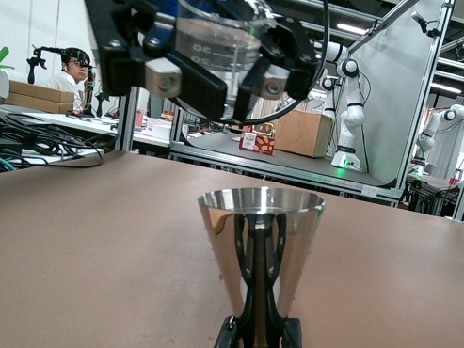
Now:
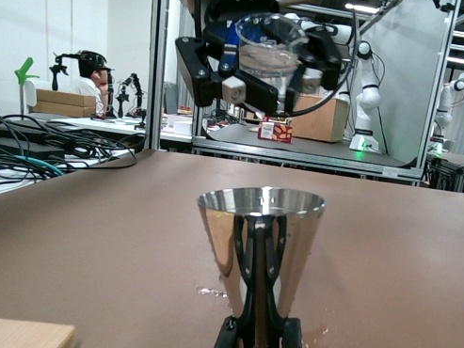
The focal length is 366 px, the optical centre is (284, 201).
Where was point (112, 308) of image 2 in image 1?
[19, 329]
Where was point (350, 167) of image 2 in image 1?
[331, 184]
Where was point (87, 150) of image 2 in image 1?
[49, 147]
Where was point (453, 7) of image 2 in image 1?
[439, 33]
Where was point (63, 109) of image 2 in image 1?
[37, 103]
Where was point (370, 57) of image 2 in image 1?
[356, 76]
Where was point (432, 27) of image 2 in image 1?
[418, 51]
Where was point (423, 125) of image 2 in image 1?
[404, 146]
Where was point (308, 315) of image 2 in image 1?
hidden
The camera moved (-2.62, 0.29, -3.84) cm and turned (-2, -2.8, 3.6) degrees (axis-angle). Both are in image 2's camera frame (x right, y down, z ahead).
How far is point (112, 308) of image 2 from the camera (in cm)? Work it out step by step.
Match in image 1: (19, 329)
Lens distortion: small
Corrected for the turn = (19, 329) rotated by (2, 2.8, -3.6) degrees = (56, 326)
Disparity in x = 56 - 112 = -56 px
Pixels from centre = 56 - 284 = -228 px
Depth = (focal length × move right - pixels from centre × move ahead) / disparity = (366 × (-2.62) - (-228) × (-3.84)) / (-56) = (-958.92 - 875.52) / (-56) = -1834.44 / (-56) = 32.8 cm
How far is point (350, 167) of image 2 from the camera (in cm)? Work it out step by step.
Match in image 1: (331, 184)
Lens distortion: small
Corrected for the turn = (331, 184) rotated by (2, 2.8, -3.6) degrees = (348, 167)
Disparity in x = 348 - 350 = -2 px, too small to triangulate
Estimated depth ≈ 185.8 cm
